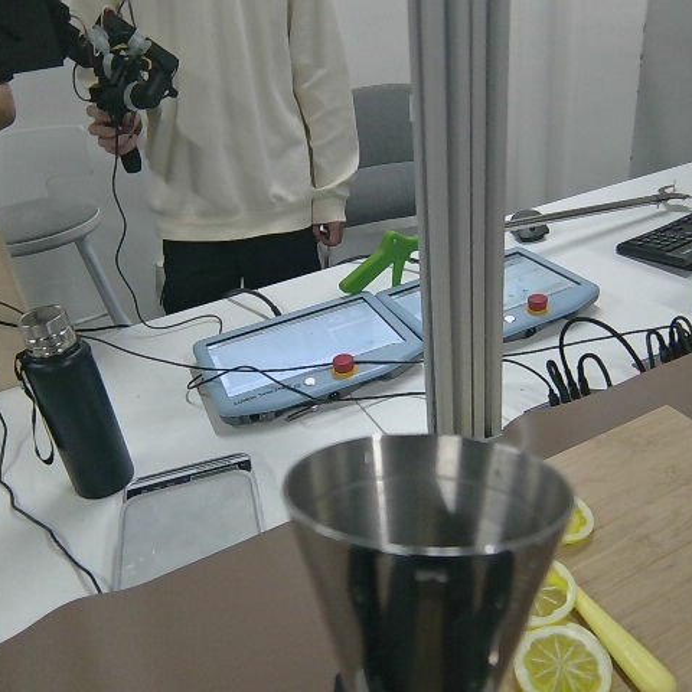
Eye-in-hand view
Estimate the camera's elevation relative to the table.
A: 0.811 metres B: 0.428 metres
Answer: B
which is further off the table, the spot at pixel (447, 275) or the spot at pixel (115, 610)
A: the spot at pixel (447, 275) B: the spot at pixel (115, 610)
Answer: A
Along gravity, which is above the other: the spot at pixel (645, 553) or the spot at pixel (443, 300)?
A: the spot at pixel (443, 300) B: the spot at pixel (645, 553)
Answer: A
